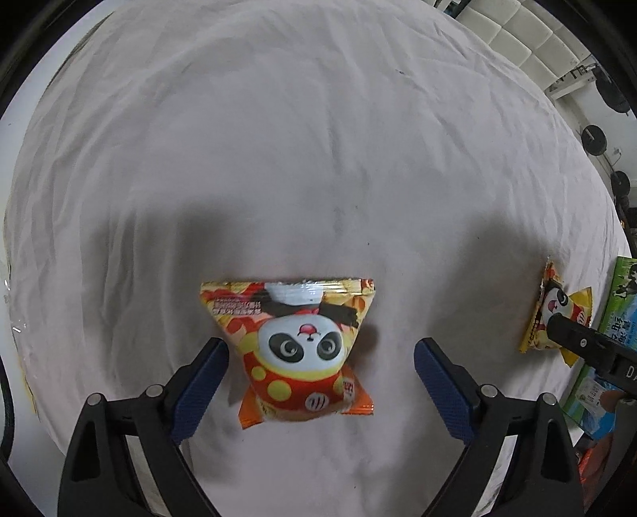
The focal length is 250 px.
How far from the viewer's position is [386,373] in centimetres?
13.8

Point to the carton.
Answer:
[621, 313]

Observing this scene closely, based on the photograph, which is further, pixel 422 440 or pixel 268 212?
pixel 422 440

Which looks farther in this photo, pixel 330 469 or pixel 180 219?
pixel 330 469

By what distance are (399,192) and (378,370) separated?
4.13 inches

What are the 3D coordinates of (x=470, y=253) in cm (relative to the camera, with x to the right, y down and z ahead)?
(9.5, -1.0, 13.2)

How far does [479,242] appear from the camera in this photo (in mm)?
132

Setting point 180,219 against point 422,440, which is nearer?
point 180,219

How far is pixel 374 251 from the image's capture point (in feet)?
0.420

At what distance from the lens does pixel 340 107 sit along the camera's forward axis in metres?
0.117

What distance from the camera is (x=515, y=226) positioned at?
0.133 meters

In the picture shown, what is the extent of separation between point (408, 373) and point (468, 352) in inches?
1.89

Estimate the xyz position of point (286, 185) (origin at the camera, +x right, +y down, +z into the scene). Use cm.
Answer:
(-1.7, -4.3, 12.1)

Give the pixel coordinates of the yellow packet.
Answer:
(540,326)

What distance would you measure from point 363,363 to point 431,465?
147 mm

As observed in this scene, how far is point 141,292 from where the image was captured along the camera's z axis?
120 millimetres

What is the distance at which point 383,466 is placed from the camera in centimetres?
14.9

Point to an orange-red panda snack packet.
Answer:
(296, 350)

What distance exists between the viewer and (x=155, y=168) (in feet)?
0.378

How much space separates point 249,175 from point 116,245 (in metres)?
0.099
